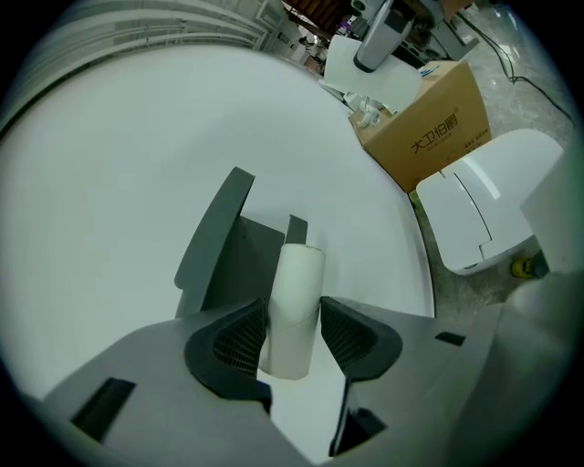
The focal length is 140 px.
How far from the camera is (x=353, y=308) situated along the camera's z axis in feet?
0.222

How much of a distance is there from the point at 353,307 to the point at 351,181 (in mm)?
447

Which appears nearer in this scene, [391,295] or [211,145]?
[211,145]

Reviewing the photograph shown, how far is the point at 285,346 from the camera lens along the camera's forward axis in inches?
3.26

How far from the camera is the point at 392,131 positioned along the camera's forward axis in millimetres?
568

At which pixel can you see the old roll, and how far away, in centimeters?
(294, 302), 9.5 centimeters

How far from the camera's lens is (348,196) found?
1.215ft

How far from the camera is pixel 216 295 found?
0.142 meters

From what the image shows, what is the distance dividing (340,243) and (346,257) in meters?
0.033

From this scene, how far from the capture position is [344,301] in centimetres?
8.2

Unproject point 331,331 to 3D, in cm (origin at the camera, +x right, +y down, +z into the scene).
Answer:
(2.5, 6.6, 7.8)

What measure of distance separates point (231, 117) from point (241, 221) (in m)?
0.284

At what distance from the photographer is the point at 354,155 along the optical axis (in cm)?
56.4

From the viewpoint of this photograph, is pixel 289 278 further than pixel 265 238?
No

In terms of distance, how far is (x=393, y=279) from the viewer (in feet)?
1.144

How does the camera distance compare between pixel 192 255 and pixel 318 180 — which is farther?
pixel 318 180

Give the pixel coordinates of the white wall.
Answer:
[119,165]

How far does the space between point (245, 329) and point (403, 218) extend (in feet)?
2.724

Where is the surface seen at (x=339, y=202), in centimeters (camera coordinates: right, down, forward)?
(11.9, -7.6, 33.8)

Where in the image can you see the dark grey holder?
[224, 249]
